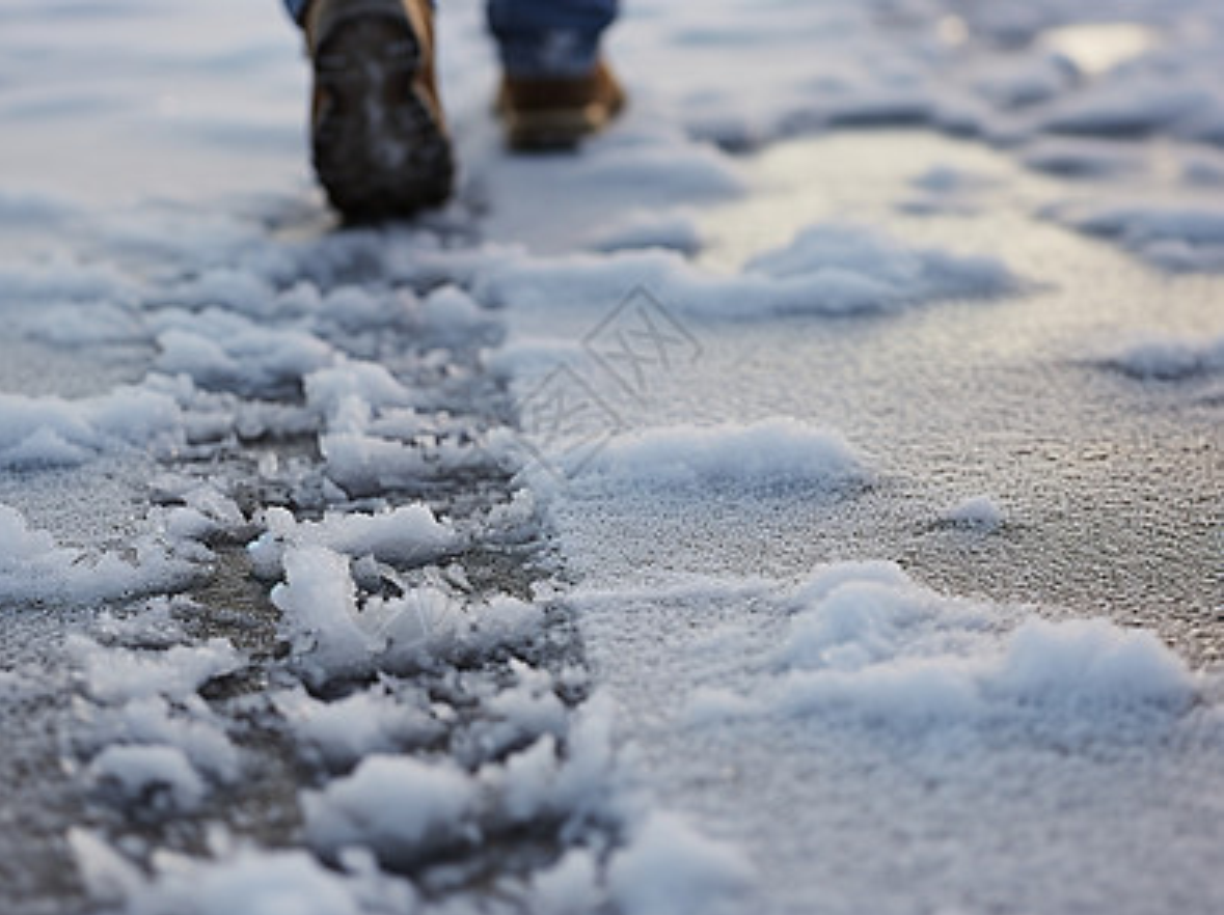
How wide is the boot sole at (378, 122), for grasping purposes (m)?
0.10

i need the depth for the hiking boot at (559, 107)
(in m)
2.26

